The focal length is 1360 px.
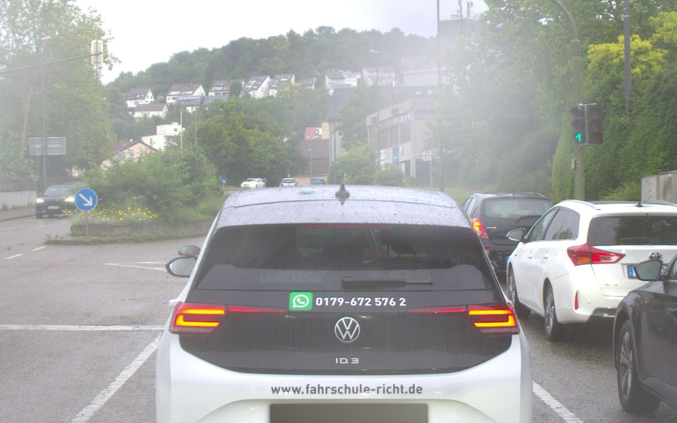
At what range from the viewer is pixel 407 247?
233 inches

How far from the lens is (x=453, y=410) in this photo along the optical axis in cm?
583

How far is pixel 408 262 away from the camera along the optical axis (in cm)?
590

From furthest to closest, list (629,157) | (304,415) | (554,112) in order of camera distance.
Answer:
(554,112) → (629,157) → (304,415)

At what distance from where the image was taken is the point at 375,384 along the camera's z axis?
5.84m

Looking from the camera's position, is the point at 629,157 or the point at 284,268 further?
the point at 629,157

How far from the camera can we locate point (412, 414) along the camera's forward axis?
19.1 ft

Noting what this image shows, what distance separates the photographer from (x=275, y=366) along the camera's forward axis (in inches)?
231

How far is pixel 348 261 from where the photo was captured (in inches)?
231

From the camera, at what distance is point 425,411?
19.0ft

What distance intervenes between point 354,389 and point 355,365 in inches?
4.4

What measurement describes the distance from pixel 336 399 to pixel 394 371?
0.27 m

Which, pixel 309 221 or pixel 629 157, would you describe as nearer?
pixel 309 221

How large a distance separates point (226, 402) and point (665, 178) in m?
23.5

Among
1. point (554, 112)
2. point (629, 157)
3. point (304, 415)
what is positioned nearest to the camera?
point (304, 415)

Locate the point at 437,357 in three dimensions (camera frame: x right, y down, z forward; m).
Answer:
(0.43, 0.62, 5.86)

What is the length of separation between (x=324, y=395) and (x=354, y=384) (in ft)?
0.45

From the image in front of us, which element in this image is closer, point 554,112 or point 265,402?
point 265,402

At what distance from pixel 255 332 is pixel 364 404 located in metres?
0.56

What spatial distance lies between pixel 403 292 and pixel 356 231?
34cm

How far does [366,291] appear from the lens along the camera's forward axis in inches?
231

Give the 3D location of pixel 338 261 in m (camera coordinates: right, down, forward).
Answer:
(0.00, 0.21, 5.86)

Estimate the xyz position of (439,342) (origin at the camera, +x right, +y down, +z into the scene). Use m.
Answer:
(0.45, 0.57, 5.98)
